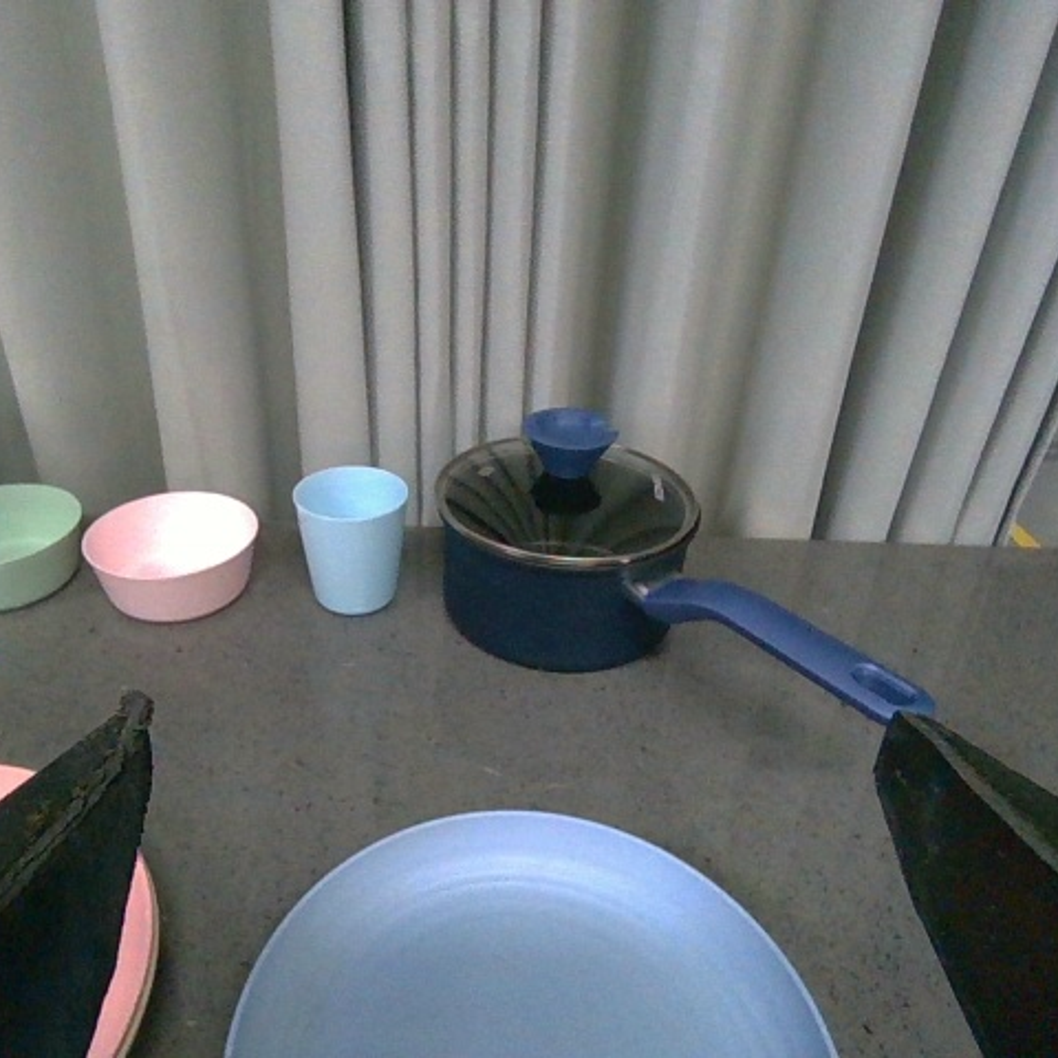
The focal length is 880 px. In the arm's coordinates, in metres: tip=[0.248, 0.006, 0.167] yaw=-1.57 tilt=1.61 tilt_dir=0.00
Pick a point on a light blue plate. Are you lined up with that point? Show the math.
Light blue plate: pixel (534, 946)
Where the gripper would land if lowered vertically: below the picture
Gap right in the picture ≈ 0.027 m
Gap up in the picture ≈ 0.174 m
Picture right, in the arm's axes = (cos(yaw), sin(yaw)) = (cos(-1.57), sin(-1.57)) = (0.001, -1.000)
Picture up, in the arm's axes = (-sin(yaw), cos(yaw)) = (1.000, 0.001)
Move = gap right × picture right + gap up × picture up = 0.027 × (0.001, -1.000) + 0.174 × (1.000, 0.001) = (0.174, -0.027) m
New position = tip + move = (0.248, 0.006) + (0.174, -0.027) = (0.422, -0.021) m
Length of the move = √(0.174² + (-0.027)²) = 0.176 m
Lined up (within 0.02 m)? 0.176 ≥ 0.02, so no
